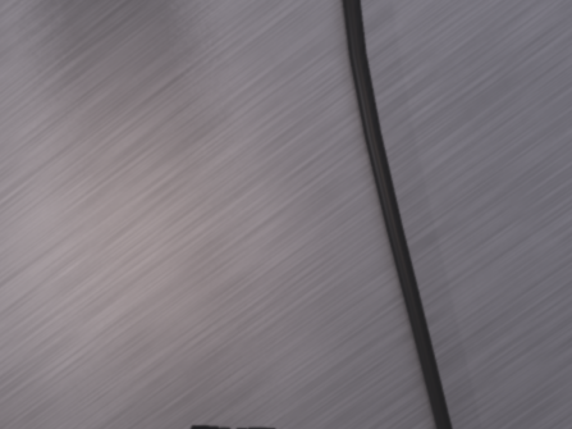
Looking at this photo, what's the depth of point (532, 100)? 0.208 m.
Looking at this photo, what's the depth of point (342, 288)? 0.210 m.
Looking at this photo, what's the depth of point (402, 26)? 0.198 m.
